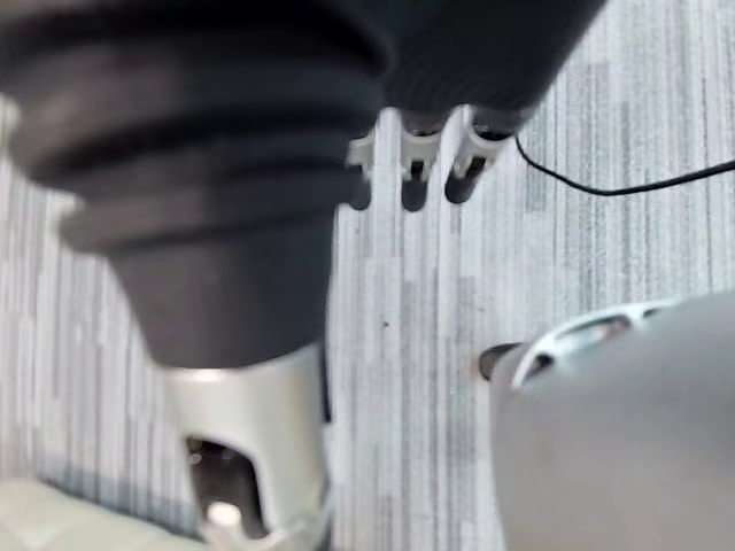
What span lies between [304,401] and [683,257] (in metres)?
0.608

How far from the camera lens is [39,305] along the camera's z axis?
1035 mm

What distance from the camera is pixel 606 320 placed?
0.191 m

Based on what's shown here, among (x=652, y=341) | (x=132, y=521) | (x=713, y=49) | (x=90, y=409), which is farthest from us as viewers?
(x=90, y=409)

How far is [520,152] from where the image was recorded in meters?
0.560

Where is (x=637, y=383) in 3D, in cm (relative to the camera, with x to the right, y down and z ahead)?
(10.2, 3.5, 12.6)

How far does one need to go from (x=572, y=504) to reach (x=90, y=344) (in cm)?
112.9

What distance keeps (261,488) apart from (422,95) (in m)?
0.080

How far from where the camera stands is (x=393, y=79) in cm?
6.0

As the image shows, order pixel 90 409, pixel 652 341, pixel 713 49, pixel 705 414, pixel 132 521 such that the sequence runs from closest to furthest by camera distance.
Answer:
pixel 705 414
pixel 652 341
pixel 713 49
pixel 132 521
pixel 90 409

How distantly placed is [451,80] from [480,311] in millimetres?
535

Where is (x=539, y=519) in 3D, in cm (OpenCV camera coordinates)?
(7.6, 9.8, 14.5)

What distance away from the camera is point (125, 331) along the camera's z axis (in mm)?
874

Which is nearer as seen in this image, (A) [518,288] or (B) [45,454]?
(A) [518,288]

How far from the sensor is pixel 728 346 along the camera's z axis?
0.107 meters

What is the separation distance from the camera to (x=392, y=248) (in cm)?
63.1

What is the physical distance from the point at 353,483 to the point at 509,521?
508mm

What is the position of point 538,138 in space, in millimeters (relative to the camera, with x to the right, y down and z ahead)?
(287, -241, 553)

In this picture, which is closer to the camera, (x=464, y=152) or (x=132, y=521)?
(x=464, y=152)

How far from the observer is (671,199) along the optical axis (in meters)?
0.478

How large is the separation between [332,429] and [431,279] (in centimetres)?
33.0

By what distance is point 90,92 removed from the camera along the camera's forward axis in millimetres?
39

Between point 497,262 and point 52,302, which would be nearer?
point 497,262
